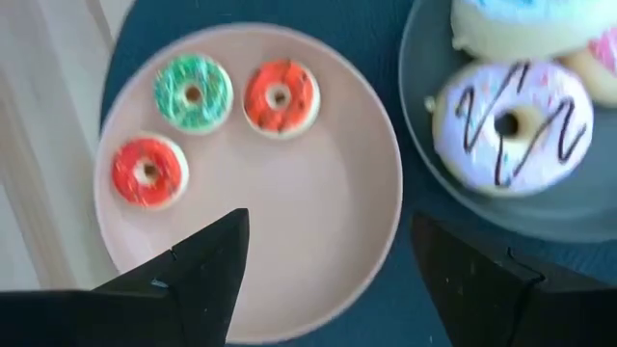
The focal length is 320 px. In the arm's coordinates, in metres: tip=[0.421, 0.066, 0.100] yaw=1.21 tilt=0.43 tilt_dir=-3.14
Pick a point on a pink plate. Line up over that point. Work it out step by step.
Pink plate: pixel (318, 202)
Where the gripper would land: (347, 207)
Offset right in the picture ≈ -0.019 m
Offset up in the picture ≈ 0.003 m
Picture right, in the arm's axes = (cos(yaw), sin(yaw)) = (cos(1.21), sin(1.21)) = (0.353, 0.936)
Picture up, in the arm's axes = (-sin(yaw), cos(yaw)) = (-0.936, 0.353)
Move = offset right · picture right + offset up · picture up = -0.019 · (0.353, 0.936) + 0.003 · (-0.936, 0.353) = (-0.010, -0.017) m
Goal = tip + move = (0.421, 0.066) + (-0.010, -0.017) = (0.411, 0.049) m
Distance to move = √((-0.010)² + (-0.017)²) = 0.01972 m
Already lined up (within 0.02 m)? 0.01972 < 0.02, so yes
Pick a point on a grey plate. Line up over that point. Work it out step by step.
Grey plate: pixel (578, 207)
Where the gripper would land: (347, 207)
Offset right in the picture ≈ 0.142 m
Offset up in the picture ≈ 0.001 m
Picture right, in the arm's axes = (cos(yaw), sin(yaw)) = (cos(1.21), sin(1.21)) = (0.353, 0.936)
Picture up, in the arm's axes = (-sin(yaw), cos(yaw)) = (-0.936, 0.353)
Move = offset right · picture right + offset up · picture up = 0.142 · (0.353, 0.936) + 0.001 · (-0.936, 0.353) = (0.049, 0.133) m
Goal = tip + move = (0.421, 0.066) + (0.049, 0.133) = (0.470, 0.199) m
Distance to move = √(0.049² + 0.133²) = 0.142 m
Already lined up (within 0.02 m)? 0.142 ≥ 0.02, so no
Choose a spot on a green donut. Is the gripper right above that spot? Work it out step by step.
Green donut: pixel (193, 92)
Where the gripper would land: (347, 207)
Offset right in the picture ≈ -0.097 m
Offset up in the picture ≈ 0.073 m
Picture right, in the arm's axes = (cos(yaw), sin(yaw)) = (cos(1.21), sin(1.21)) = (0.353, 0.936)
Picture up, in the arm's axes = (-sin(yaw), cos(yaw)) = (-0.936, 0.353)
Move = offset right · picture right + offset up · picture up = -0.097 · (0.353, 0.936) + 0.073 · (-0.936, 0.353) = (-0.103, -0.065) m
Goal = tip + move = (0.421, 0.066) + (-0.103, -0.065) = (0.318, 0.001) m
Distance to move = √((-0.103)² + (-0.065)²) = 0.122 m
Lined up (within 0.02 m)? 0.122 ≥ 0.02, so no
